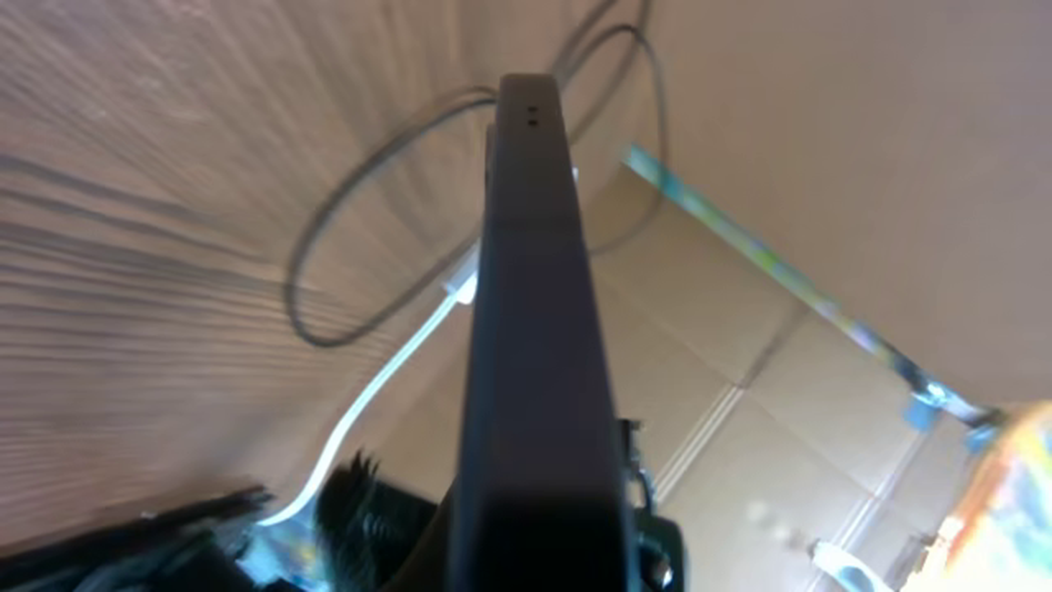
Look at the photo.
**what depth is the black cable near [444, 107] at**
The image puts the black cable near [444, 107] at a depth of 0.339 m.

